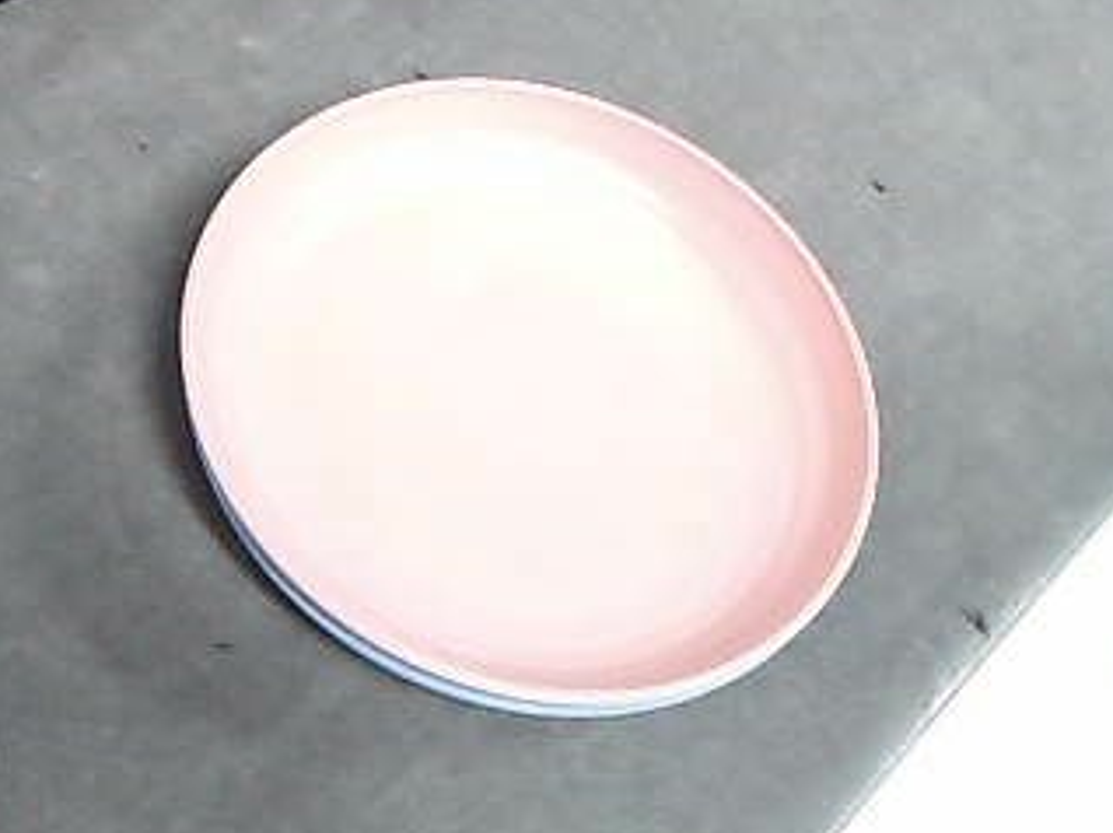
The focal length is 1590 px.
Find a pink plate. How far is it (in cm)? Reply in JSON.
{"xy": [530, 400], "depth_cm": 46.9}
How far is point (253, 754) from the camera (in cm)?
39.9
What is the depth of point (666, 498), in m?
0.462
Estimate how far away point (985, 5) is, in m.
0.633
